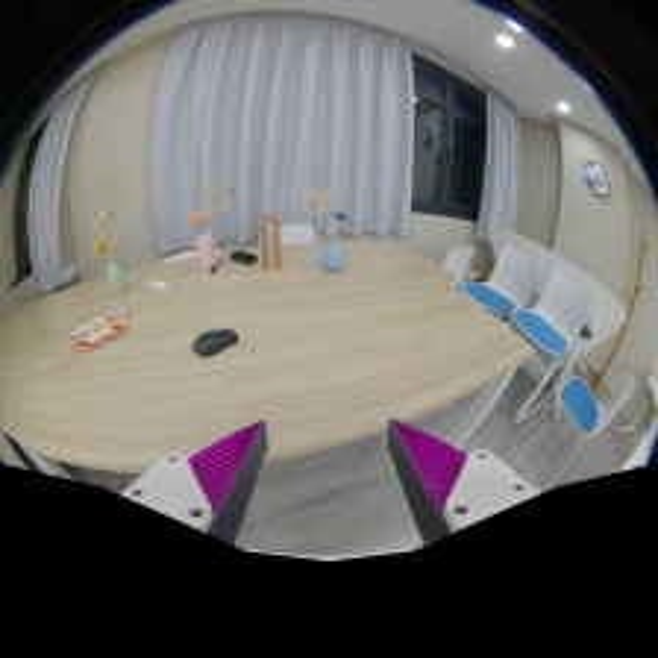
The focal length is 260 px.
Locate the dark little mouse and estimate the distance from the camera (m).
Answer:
(215,342), 0.514 m

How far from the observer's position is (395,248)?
1287mm

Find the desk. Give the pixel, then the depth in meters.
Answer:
[353, 368], 0.516 meters

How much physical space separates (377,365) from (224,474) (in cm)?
45.9

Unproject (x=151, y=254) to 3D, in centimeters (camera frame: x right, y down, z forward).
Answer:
(-110.0, -45.7, 125.5)

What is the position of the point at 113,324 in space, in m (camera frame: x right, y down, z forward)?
(-0.651, -0.010, 0.562)

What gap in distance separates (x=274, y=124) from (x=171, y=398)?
142.9cm

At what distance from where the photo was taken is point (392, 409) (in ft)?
1.42

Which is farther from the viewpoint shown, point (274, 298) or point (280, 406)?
point (274, 298)

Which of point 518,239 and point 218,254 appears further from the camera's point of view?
point 518,239

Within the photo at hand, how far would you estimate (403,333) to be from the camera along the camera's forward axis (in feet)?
2.09

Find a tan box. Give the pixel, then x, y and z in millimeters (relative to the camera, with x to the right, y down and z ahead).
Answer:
(271, 242), at (-200, -297, 844)

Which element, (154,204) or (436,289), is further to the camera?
(154,204)

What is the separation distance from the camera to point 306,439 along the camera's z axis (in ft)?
1.22

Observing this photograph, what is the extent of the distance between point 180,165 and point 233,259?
0.77m

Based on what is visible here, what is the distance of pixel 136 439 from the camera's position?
12.24 inches

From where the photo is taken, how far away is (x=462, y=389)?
0.49 meters

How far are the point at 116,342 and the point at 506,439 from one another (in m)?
2.00

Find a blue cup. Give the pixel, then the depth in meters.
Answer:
[333, 257], 0.877 meters

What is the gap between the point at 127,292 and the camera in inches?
28.97

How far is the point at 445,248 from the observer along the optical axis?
7.080ft
